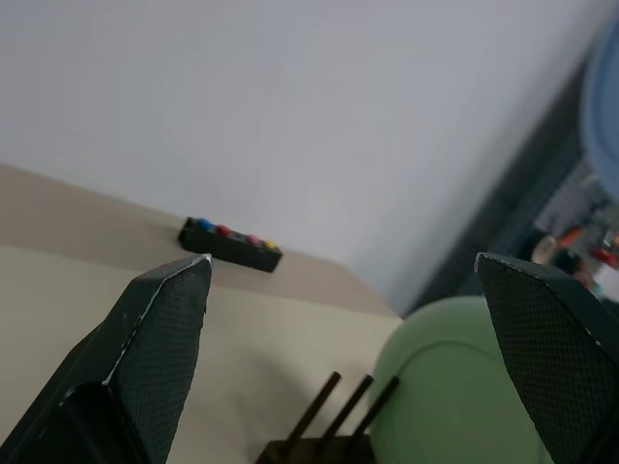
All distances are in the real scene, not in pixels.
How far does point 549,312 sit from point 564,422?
20 mm

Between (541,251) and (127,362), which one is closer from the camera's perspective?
(127,362)

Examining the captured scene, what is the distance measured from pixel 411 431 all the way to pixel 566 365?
0.28 meters

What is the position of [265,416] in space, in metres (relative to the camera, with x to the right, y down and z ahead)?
(-0.042, 0.158, 0.337)

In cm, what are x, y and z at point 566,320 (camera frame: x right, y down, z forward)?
(4.6, 1.5, 6.9)

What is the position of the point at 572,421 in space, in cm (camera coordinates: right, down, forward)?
(4.6, 3.3, 6.7)

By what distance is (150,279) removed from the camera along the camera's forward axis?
0.08 m

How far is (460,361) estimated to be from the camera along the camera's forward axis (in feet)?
0.98

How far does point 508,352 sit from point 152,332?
0.08 metres

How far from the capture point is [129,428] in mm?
60

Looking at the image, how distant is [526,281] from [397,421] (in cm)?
28.6

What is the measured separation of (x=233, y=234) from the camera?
61.6cm

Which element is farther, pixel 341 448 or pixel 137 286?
pixel 341 448

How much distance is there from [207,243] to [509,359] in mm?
537

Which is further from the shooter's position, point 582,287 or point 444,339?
point 444,339

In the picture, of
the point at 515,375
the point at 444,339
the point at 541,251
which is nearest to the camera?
the point at 515,375

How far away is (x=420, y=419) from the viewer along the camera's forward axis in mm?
309

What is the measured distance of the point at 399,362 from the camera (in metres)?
0.34

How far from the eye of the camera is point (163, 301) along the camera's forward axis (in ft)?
0.24

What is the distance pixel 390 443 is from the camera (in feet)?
1.06

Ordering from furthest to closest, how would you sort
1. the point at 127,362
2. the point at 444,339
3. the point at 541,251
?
1. the point at 541,251
2. the point at 444,339
3. the point at 127,362

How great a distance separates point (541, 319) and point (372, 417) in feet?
0.96

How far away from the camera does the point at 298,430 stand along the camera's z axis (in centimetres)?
29.2
